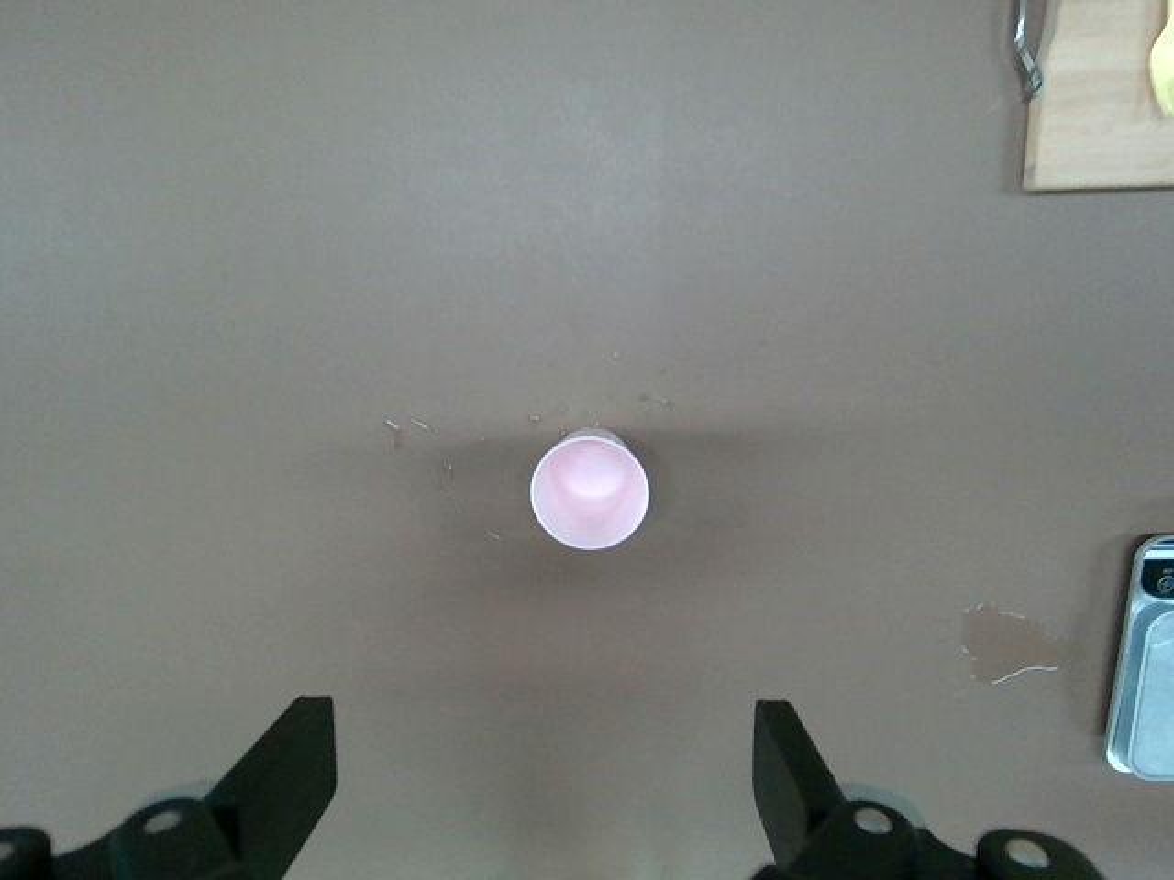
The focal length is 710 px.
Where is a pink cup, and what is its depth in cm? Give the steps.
Pixel: (589, 486)
Opposite edges: (548, 450), (630, 532)
Size in the image = √((630 − 548)² + (532 − 450)²) = 116 px
Physical size ≈ 8.6 cm
Depth = focal length × physical size / size in the image = 710 × 8.6 / 116 = 52.6 cm
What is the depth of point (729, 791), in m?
0.60
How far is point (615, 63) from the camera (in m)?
0.48
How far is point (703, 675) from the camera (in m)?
0.58
